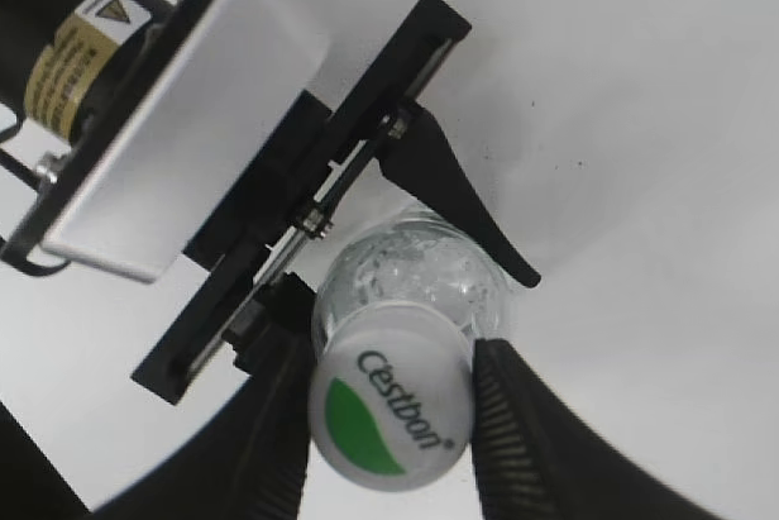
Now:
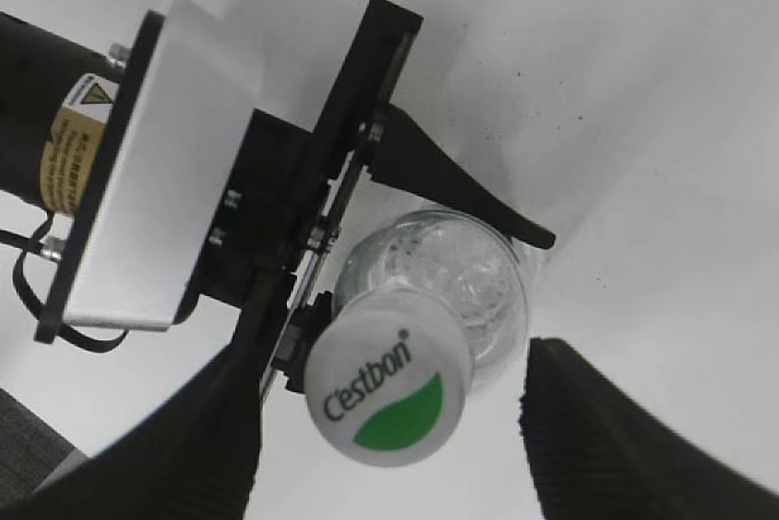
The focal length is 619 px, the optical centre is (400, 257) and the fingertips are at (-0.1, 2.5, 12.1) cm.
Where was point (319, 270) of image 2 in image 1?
[298, 251]
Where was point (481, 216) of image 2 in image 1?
[477, 240]
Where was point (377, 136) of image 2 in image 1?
[398, 133]
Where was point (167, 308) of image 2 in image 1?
[156, 260]
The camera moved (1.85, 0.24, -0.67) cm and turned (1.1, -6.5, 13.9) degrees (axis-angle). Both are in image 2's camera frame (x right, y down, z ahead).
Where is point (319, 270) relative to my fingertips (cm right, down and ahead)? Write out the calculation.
Same point in image 1: (298, 251)
Lens distortion: small
Corrected for the turn = (298, 251) rotated by (-1.1, 6.5, -13.9) degrees = (371, 279)
Disparity in x = 371 - 319 = 52 px
Pixels from centre = 371 - 400 = -29 px
Depth = (focal length * move right - pixels from centre * move ahead) / disparity = (619 * 1.85 - (-29) * (-0.67)) / 52 = (1145.15 - 19.43) / 52 = 1125.72 / 52 = 21.6 cm
Right of the camera = (x - centre x) * depth / focal length = (319 - 400) * 21.6 / 619 = -2.8 cm
Down from the camera = (y - centre y) * depth / focal length = (270 - 257) * 21.6 / 619 = 0.5 cm
Offset = (right, down, depth) - fingertips = (-2.8, 0.5, 21.6) - (-0.1, 2.5, 12.1) = (-2.7, -2.0, 9.5) cm
Is that point where the fingertips would close? no
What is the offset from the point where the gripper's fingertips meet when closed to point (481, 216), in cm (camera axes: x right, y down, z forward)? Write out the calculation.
Same point in image 1: (477, 240)
Lens distortion: small
Corrected for the turn = (477, 240) rotated by (-1.1, 6.5, -13.9) degrees = (544, 225)
Disparity in x = 544 - 481 = 63 px
Pixels from centre = 544 - 400 = 144 px
Depth = (focal length * move right - pixels from centre * move ahead) / disparity = (619 * 1.85 - 144 * (-0.67)) / 63 = (1145.15 - (-96.48)) / 63 = 1241.63 / 63 = 19.7 cm
Right of the camera = (x - centre x) * depth / focal length = (481 - 400) * 19.7 / 619 = 2.6 cm
Down from the camera = (y - centre y) * depth / focal length = (216 - 257) * 19.7 / 619 = -1.3 cm
Offset = (right, down, depth) - fingertips = (2.6, -1.3, 19.7) - (-0.1, 2.5, 12.1) = (2.7, -3.8, 7.6) cm
Is that point where the fingertips would close? no
